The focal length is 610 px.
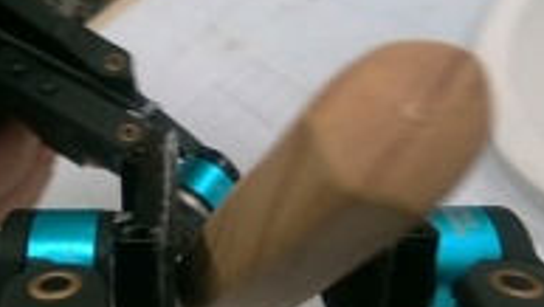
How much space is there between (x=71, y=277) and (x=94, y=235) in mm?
16

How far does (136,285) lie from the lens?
0.08 meters

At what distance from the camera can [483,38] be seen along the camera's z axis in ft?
0.82

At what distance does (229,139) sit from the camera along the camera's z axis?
30.4 cm

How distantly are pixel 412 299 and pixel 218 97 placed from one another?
0.26 m

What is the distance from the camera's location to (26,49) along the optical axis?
161 mm

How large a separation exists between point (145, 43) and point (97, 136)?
0.972 feet

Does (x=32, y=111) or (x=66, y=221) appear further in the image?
(x=32, y=111)

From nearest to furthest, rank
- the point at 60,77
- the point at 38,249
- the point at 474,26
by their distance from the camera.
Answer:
the point at 38,249, the point at 60,77, the point at 474,26

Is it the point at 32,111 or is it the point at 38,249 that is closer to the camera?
the point at 38,249

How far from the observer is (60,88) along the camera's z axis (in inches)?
6.27

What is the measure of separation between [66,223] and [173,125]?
0.269 feet

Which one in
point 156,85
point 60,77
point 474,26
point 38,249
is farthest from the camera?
point 156,85

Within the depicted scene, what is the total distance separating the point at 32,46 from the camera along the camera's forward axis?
0.17 meters

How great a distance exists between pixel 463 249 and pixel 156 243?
1.62 inches

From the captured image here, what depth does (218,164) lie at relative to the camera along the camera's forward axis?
0.521 ft

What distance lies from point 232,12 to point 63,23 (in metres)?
0.25

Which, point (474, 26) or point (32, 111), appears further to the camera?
point (474, 26)

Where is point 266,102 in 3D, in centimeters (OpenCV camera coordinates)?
(-0.4, -2.5, 31.2)

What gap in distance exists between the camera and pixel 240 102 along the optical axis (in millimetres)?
323

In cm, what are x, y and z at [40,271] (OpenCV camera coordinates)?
(-2.6, 1.4, 6.7)

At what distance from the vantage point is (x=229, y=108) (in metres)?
0.32

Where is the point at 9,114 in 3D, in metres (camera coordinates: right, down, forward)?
(-0.081, -0.012, 0.181)
